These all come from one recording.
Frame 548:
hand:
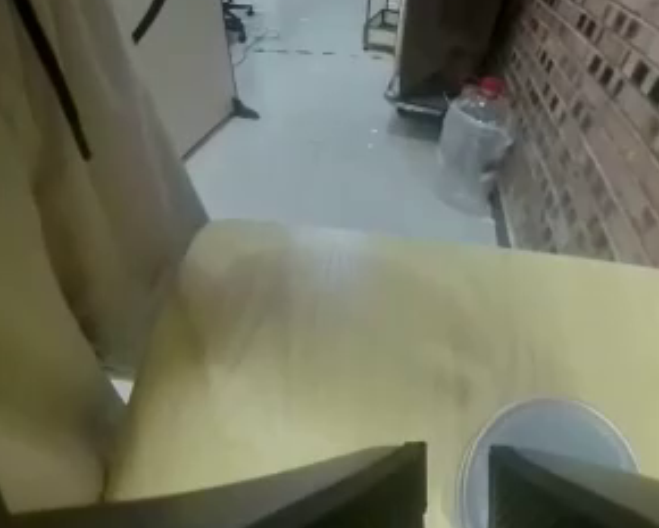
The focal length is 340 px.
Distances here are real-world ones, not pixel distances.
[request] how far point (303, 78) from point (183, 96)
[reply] 34.7 inches
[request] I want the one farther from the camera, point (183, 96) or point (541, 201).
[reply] point (183, 96)
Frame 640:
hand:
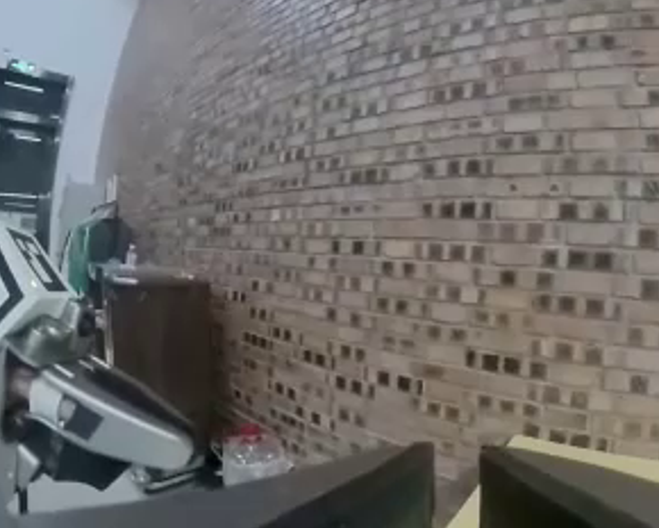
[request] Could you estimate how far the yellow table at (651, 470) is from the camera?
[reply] 18.7 inches
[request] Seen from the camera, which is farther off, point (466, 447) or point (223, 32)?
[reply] point (223, 32)
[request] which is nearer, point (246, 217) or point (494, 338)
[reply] point (494, 338)
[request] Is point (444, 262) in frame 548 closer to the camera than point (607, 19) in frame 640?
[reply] yes
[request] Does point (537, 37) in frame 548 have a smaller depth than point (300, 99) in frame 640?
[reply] yes
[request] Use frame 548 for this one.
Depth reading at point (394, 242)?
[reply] 11.2 inches
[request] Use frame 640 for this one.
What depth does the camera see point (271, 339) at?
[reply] 59.7 inches
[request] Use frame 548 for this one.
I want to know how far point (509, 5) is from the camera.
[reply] 49.3 inches
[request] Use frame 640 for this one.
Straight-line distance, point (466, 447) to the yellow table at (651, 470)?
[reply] 20.4 inches
